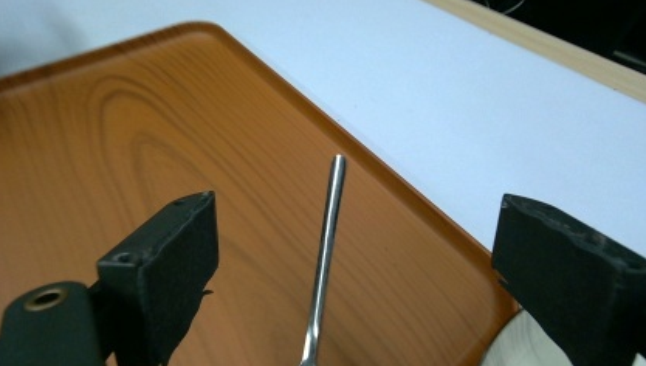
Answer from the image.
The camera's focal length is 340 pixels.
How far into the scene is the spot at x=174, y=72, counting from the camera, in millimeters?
approximately 307 millimeters
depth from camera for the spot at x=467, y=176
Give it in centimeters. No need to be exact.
approximately 24 centimeters
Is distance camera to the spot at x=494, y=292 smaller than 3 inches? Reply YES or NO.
NO
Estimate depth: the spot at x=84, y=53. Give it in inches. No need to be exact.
approximately 12 inches
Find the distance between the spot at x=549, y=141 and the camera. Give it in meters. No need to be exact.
approximately 0.26 meters
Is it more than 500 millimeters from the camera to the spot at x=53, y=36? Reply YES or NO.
NO
